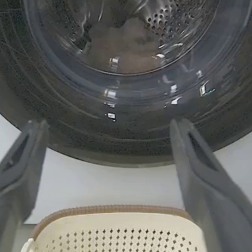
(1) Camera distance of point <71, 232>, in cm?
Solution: approx. 54.9 cm
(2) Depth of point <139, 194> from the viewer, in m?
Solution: approx. 0.610 m
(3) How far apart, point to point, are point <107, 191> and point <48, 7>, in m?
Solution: approx. 0.349 m
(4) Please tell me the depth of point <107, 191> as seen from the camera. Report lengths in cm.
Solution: approx. 60.3 cm
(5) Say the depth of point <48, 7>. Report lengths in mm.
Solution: approx. 435 mm
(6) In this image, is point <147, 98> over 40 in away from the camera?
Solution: no
